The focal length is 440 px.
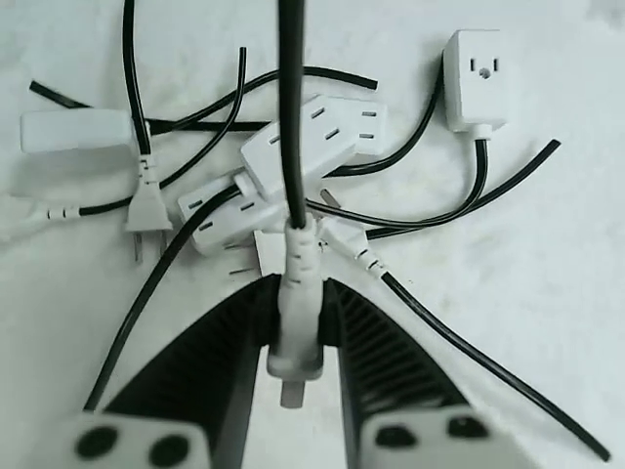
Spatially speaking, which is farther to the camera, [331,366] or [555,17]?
[555,17]

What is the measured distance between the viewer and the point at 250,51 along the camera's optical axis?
25.3 cm

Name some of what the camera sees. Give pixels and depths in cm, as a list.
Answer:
- white outlet (312, 136): 21.0 cm
- held plug (294, 323): 12.6 cm
- cube socket (475, 64): 22.3 cm

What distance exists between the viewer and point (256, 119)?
0.794 ft

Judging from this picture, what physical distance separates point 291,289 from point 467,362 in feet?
0.404

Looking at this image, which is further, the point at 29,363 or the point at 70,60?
the point at 70,60

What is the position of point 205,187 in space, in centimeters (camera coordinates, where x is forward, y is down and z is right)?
(21.2, -2.0, -4.9)

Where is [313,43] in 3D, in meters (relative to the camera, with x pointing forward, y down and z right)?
(0.253, -0.105, 0.004)

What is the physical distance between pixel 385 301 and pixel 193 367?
0.448 ft

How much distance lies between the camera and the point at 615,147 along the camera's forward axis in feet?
0.760

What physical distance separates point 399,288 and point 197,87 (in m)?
0.154

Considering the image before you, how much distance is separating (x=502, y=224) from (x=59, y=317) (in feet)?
0.734

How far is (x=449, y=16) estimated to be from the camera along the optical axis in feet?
0.835

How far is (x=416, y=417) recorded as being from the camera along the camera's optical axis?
0.259 ft

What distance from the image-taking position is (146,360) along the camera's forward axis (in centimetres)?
21.3

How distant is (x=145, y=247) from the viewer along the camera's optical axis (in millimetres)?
225

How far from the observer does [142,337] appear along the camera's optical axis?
0.704 feet
